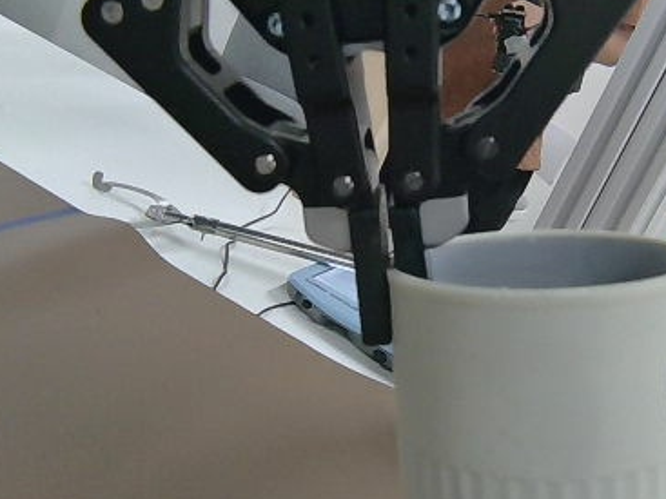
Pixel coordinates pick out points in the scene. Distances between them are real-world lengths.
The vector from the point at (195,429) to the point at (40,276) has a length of 0.186 metres.
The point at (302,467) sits 0.561 metres from the camera.
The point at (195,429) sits 0.556 metres from the camera.
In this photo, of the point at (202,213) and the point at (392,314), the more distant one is the point at (202,213).
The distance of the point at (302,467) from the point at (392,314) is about 0.381 metres.
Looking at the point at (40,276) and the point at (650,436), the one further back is the point at (40,276).
